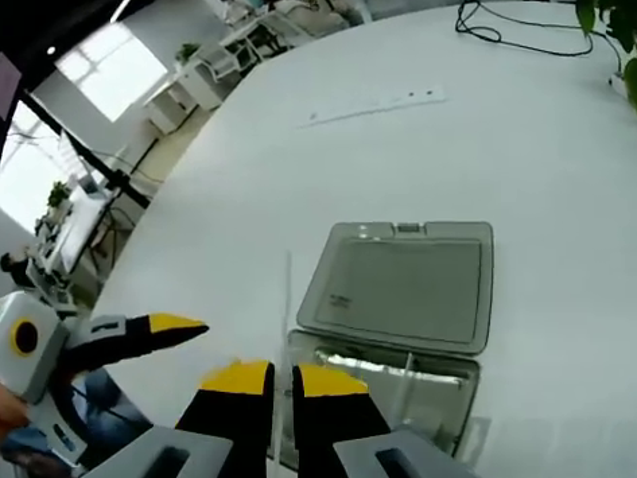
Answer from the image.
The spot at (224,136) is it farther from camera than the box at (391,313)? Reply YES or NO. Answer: YES
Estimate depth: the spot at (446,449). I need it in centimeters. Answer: I'd say 15.9cm.
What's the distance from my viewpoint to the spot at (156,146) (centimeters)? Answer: The depth is 419.6cm.
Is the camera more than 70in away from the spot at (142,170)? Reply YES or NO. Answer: YES
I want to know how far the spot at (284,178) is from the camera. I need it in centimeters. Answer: Approximately 44.5cm.
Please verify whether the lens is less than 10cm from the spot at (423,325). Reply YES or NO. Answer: NO
